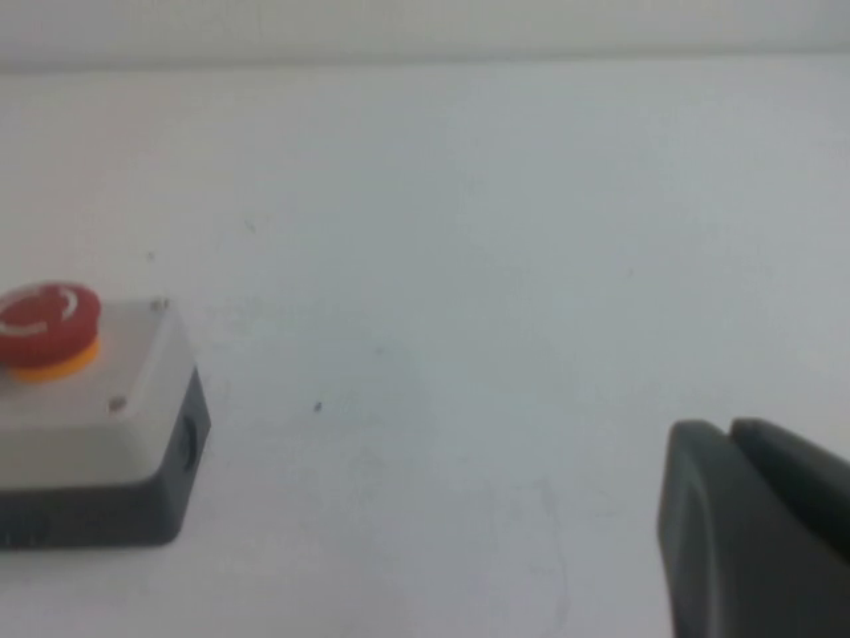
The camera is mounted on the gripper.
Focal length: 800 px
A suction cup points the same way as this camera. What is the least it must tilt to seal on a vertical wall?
35 degrees.
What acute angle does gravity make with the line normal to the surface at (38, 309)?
4 degrees.
